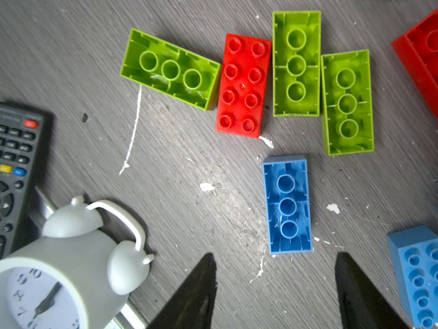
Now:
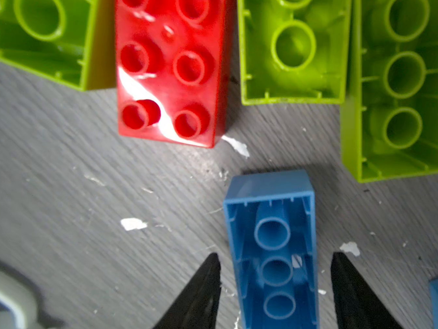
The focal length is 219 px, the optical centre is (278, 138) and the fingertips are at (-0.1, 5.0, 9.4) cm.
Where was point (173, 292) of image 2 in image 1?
[224, 234]
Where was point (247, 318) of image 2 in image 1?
[270, 236]
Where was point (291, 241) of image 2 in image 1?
[295, 190]
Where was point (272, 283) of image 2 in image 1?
[285, 214]
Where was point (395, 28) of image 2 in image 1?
[341, 83]
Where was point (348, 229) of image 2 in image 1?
[331, 195]
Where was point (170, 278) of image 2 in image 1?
[223, 224]
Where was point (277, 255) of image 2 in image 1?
[288, 197]
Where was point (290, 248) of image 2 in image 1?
[295, 196]
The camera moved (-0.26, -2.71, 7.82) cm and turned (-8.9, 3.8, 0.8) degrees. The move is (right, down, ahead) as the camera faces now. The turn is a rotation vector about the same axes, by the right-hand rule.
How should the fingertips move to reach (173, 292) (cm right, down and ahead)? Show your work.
Same point in image 1: (224, 234)
Lens distortion: small
Corrected for the turn = (224, 234) rotated by (8.9, -3.8, -0.8) degrees = (213, 198)
Disparity in y = 198 - 292 = -94 px
Pixels from centre = 198 - 138 = 60 px
Depth = (focal length * move down - pixels from centre * move ahead) / disparity = (219 * (-2.71) - 60 * 7.82) / (-94) = (-593.49 - 469.2) / (-94) = -1062.69 / (-94) = 11.3 cm
Right of the camera: about -5.4 cm
Down from the camera: about 7.4 cm
From the fingertips = (right, down, depth) - fingertips = (-5.4, 7.4, 11.3) - (-0.1, 5.0, 9.4) = (-5.3, 2.4, 1.9) cm
Between the fingers? no
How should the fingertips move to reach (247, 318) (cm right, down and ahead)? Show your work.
Same point in image 1: (270, 236)
Lens distortion: small
Corrected for the turn = (270, 236) rotated by (8.9, -3.8, -0.8) degrees = (257, 198)
Disparity in y = 198 - 318 = -120 px
Pixels from centre = 198 - 138 = 60 px
Depth = (focal length * move down - pixels from centre * move ahead) / disparity = (219 * (-2.71) - 60 * 7.82) / (-120) = (-593.49 - 469.2) / (-120) = -1062.69 / (-120) = 8.9 cm
Right of the camera: about -1.2 cm
Down from the camera: about 6.9 cm
From the fingertips = (right, down, depth) - fingertips = (-1.2, 6.9, 8.9) - (-0.1, 5.0, 9.4) = (-1.1, 1.9, -0.5) cm
Between the fingers? maybe
